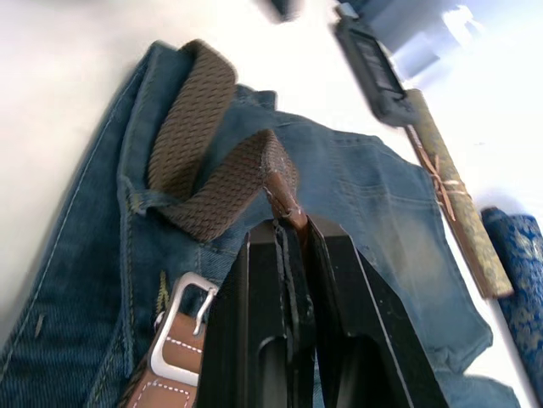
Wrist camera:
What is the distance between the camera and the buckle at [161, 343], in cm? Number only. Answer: 12.1
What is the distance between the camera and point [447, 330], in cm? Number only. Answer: 36.7
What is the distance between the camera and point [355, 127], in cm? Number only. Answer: 45.8
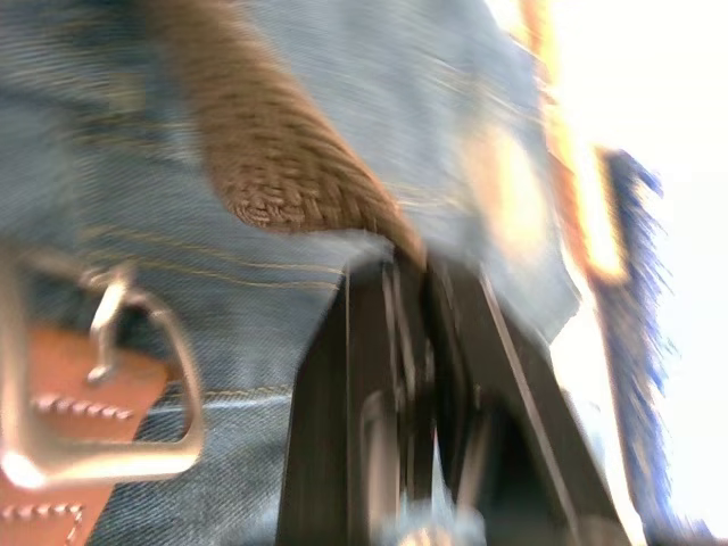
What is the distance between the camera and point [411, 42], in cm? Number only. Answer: 26.2
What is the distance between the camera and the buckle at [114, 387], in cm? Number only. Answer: 8.6
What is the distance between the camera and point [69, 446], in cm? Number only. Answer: 7.0
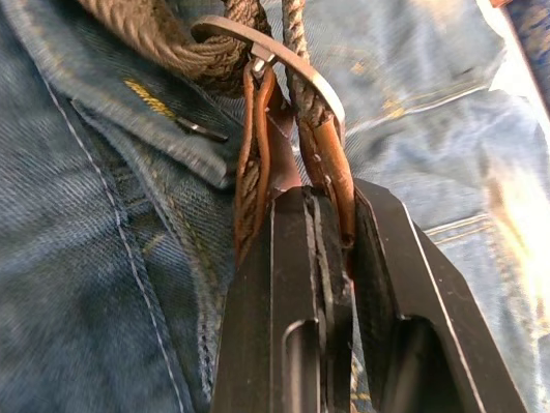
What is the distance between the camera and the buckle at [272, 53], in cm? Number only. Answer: 8.6
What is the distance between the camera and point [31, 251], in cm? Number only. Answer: 9.5
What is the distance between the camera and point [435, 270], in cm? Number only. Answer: 6.5
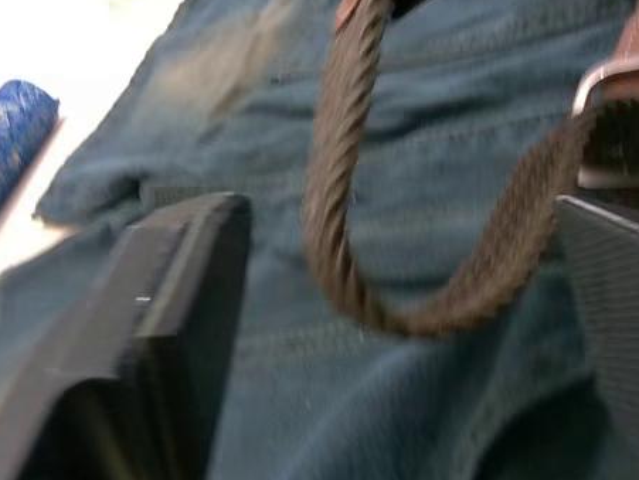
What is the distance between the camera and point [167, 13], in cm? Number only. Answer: 57.9
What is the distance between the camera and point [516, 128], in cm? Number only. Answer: 20.5
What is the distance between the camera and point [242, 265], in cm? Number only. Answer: 8.4
